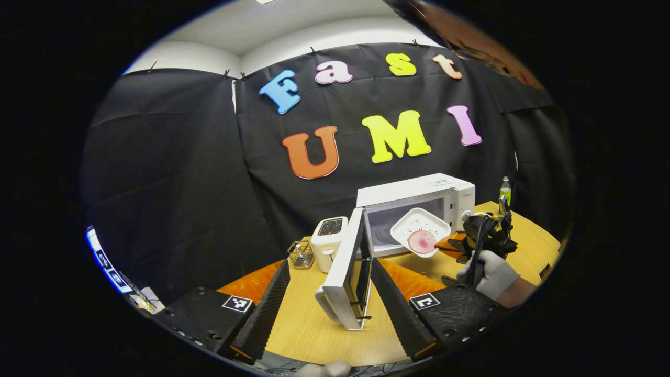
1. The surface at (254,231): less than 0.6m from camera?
No
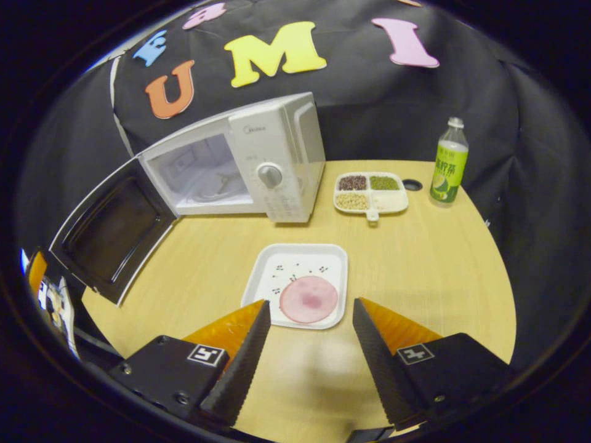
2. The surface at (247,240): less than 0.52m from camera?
Yes
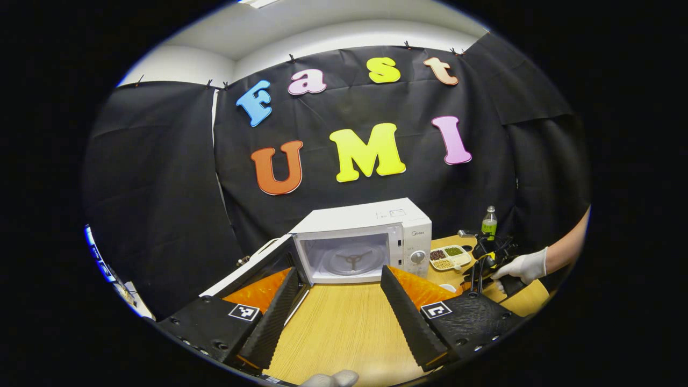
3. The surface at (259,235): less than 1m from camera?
Yes
